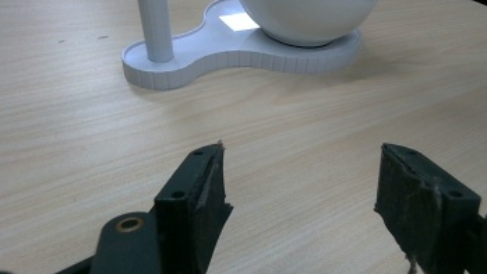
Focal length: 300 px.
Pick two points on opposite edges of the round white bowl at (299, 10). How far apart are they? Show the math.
Real size ≈ 10.8 cm
Edges: (246, 11), (370, 11)
Apparent size = 370 − 246 = 124 px
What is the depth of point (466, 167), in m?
0.213
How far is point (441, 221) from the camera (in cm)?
7.2
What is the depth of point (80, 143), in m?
0.181
